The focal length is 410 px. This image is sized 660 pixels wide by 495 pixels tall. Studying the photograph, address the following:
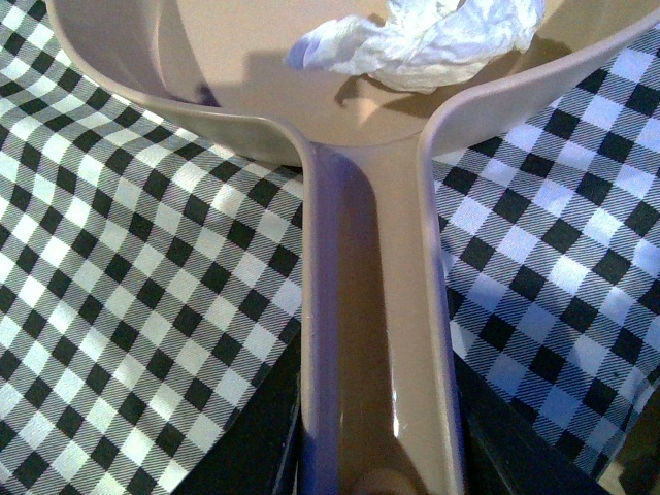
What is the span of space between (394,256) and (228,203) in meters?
0.09

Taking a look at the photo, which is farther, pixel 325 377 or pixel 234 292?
pixel 234 292

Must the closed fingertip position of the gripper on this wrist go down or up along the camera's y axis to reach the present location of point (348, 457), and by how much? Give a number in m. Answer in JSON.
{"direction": "down", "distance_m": 0.020}

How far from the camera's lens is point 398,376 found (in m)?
0.09

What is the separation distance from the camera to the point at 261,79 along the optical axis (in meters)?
0.17

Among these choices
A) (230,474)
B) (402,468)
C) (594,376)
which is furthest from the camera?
(594,376)

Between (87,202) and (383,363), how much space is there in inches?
5.93

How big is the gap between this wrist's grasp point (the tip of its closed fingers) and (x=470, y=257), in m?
0.07

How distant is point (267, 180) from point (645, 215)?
0.14m

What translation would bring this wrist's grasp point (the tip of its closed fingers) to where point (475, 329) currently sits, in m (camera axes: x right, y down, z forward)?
(0.042, 0.005, 0.042)

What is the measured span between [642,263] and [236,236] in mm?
146

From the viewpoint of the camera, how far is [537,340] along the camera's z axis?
0.14 meters

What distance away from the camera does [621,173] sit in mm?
143

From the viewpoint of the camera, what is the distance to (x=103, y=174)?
0.571 feet

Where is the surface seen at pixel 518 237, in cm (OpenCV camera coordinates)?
(6.7, -0.6, 14.4)

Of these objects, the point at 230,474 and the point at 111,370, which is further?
the point at 111,370

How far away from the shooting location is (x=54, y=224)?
177 mm

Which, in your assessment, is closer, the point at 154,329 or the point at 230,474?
the point at 230,474

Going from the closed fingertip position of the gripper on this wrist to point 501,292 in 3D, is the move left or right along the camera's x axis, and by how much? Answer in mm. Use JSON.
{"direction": "right", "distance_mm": 52}

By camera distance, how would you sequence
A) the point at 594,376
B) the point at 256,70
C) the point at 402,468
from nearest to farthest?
the point at 402,468
the point at 594,376
the point at 256,70

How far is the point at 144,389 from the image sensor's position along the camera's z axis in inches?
6.29

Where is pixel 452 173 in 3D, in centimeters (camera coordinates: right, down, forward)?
(4.4, -2.9, 14.9)

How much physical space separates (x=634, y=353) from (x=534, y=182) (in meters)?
0.07

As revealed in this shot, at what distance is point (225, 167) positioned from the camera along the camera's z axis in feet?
0.55

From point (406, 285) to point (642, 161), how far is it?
11.3cm

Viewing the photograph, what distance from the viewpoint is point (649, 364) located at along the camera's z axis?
141 mm

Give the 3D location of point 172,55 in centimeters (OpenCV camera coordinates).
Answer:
(-6.8, -8.6, 17.7)
